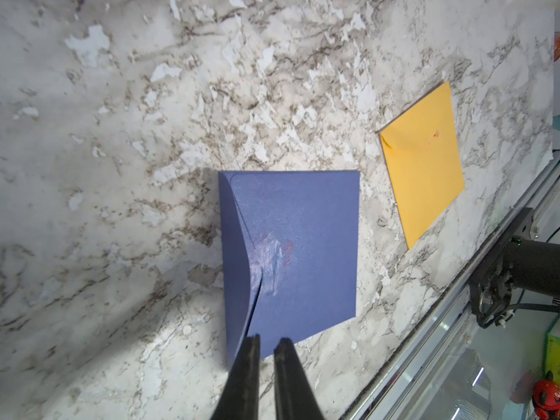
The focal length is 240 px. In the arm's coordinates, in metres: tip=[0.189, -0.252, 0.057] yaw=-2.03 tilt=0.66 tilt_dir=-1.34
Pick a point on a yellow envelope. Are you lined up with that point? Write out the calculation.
Yellow envelope: pixel (420, 144)
Going straight down, the gripper lands at: (235, 315)
Offset right in the picture ≈ 0.184 m
Offset up in the picture ≈ 0.099 m
Picture right, in the arm's axes = (cos(yaw), sin(yaw)) = (cos(-2.03), sin(-2.03)) = (-0.443, -0.896)
Picture up, in the arm's axes = (-sin(yaw), cos(yaw)) = (0.896, -0.443)
Move = offset right × picture right + offset up × picture up = 0.184 × (-0.443, -0.896) + 0.099 × (0.896, -0.443) = (0.007, -0.209) m
Goal = tip + move = (0.189, -0.252) + (0.007, -0.209) = (0.196, -0.461) m
Distance to move = √(0.007² + (-0.209)²) = 0.209 m
Lined up (within 0.02 m)? 0.209 ≥ 0.02, so no
